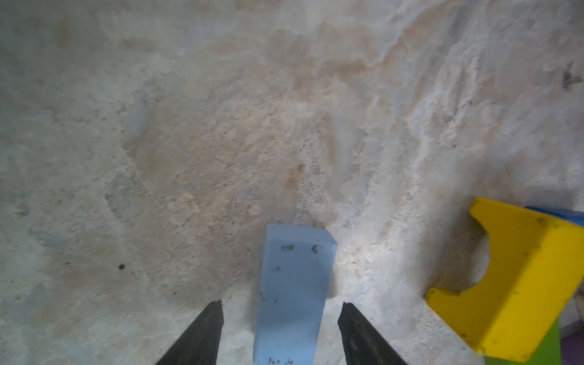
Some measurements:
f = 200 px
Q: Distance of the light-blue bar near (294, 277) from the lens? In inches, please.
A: ~3.3 in
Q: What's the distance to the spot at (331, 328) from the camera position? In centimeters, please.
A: ~11.1 cm
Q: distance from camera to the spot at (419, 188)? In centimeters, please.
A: ~9.6 cm
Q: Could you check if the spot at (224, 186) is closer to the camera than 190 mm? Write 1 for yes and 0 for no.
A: 1
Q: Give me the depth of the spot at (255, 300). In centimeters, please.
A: ~10.3 cm
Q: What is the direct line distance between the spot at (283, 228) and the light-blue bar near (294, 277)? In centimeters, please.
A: ~1.9 cm
